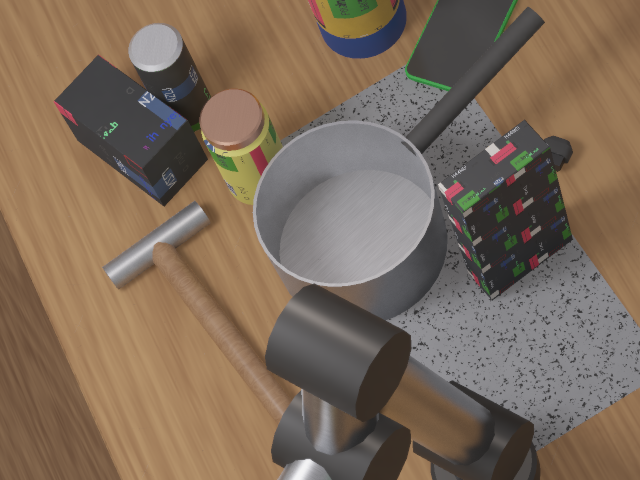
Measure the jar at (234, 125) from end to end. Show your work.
True span ~ 9.3 cm
Edges: (218, 92), (260, 177)
Span in pixels = sqrt((260 - 218)**2 + (177 - 92)**2) = 95 px
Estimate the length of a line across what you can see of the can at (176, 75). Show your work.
True span ~ 5.2 cm
Edges: (147, 90), (195, 66)
Span in pixels = sqrt((195 - 147)**2 + (90 - 66)**2) = 54 px
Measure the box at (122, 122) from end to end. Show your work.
True span ~ 14.6 cm
Edges: (71, 84), (191, 175)
Span in pixels = sqrt((191 - 71)**2 + (175 - 84)**2) = 151 px
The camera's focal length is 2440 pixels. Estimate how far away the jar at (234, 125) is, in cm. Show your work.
Distance from the camera = focal length * true span / span in pixels = 2440 * 9.3 / 95 = 238.9 cm
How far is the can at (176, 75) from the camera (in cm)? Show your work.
Distance from the camera = focal length * true span / span in pixels = 2440 * 5.2 / 54 = 235.0 cm
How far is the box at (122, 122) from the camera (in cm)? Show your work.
Distance from the camera = focal length * true span / span in pixels = 2440 * 14.6 / 151 = 235.9 cm
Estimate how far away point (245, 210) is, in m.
2.361
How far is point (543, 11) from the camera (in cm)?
239.1
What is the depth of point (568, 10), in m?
2.385
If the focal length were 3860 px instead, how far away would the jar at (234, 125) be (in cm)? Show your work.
Distance from the camera = focal length * true span / span in pixels = 3860 * 9.3 / 95 = 377.9 cm
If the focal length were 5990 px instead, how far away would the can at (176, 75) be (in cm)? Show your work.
Distance from the camera = focal length * true span / span in pixels = 5990 * 5.2 / 54 = 576.8 cm
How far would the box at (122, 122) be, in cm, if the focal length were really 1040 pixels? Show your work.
Distance from the camera = focal length * true span / span in pixels = 1040 * 14.6 / 151 = 100.6 cm
